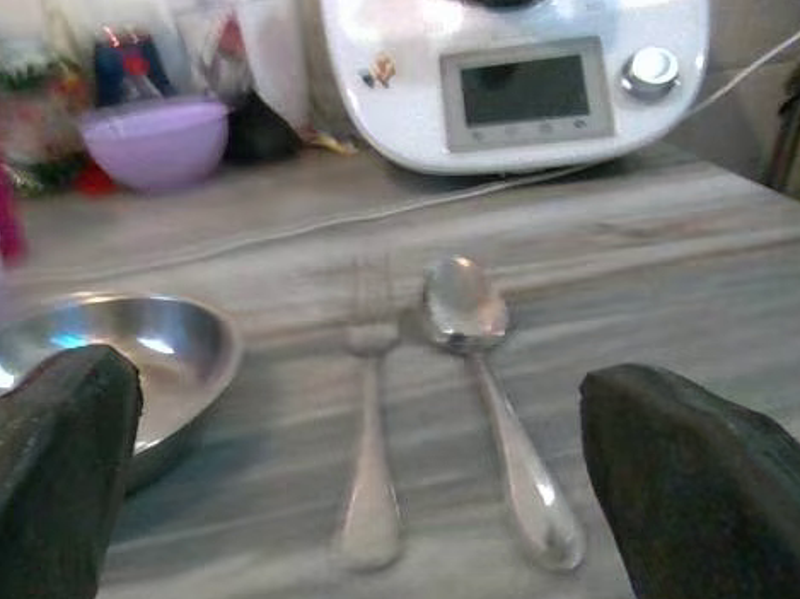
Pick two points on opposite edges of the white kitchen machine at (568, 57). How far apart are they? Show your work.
Real size ≈ 28.3 cm
Opposite edges: (330, 57), (707, 57)
Size in the image = 707 - 330 = 377 px
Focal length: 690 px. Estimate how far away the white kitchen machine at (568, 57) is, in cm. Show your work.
Depth = focal length * real size / size in the image = 690 * 28.3 / 377 = 51.8 cm
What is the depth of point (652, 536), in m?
0.084
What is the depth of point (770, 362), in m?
0.284
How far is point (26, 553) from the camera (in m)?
0.065
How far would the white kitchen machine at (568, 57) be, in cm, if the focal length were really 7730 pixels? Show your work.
Depth = focal length * real size / size in the image = 7730 * 28.3 / 377 = 580.3 cm
